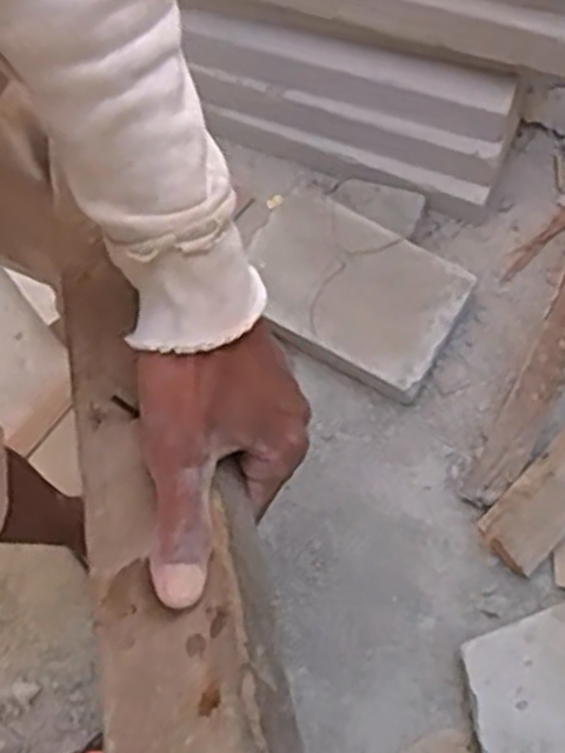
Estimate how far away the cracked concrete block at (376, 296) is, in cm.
132.2
